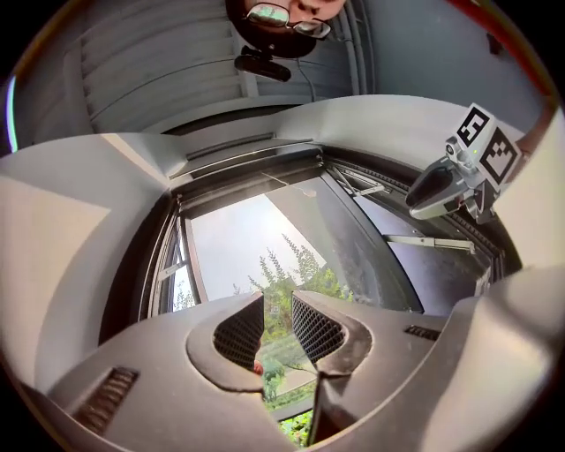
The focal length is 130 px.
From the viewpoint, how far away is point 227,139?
90.5cm

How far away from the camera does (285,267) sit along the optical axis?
1.385ft

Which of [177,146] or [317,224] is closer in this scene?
[317,224]

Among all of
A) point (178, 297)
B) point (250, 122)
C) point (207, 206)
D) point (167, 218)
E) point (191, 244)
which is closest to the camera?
point (178, 297)

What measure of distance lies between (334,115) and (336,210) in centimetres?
43.6

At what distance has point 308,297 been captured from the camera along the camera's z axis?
88 mm

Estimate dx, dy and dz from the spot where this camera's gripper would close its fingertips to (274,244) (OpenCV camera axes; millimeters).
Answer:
(-29, 7, 344)

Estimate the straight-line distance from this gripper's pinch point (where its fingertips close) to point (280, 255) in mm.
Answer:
331

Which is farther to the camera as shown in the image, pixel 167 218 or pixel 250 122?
pixel 250 122

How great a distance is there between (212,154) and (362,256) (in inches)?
41.48

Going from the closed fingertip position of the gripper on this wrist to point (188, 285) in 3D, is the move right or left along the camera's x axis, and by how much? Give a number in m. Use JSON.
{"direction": "left", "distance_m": 0.279}

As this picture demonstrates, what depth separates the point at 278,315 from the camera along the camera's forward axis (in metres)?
0.34

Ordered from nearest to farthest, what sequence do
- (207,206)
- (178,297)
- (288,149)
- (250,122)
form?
1. (178,297)
2. (207,206)
3. (288,149)
4. (250,122)

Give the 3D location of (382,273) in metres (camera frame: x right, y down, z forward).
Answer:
(0.395, 0.178, 0.430)

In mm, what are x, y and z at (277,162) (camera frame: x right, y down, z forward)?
(-15, -273, 528)

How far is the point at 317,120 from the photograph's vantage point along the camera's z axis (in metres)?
0.57

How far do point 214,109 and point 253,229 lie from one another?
3.676 feet

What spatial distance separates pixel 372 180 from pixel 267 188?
0.41 meters

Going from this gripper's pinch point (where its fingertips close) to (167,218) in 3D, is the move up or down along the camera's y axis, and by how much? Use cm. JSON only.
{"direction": "up", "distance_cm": 7.9}

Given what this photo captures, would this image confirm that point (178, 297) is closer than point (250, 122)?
Yes

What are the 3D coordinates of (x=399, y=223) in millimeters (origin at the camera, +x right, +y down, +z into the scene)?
(430, -14, 390)

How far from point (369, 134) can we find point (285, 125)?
0.67 m

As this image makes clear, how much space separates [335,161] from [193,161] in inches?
34.61

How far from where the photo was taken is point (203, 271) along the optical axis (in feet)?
1.24

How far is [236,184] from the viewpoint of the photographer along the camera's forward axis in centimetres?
48.8

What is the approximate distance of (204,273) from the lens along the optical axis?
1.231 feet

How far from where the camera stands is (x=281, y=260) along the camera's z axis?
430 millimetres
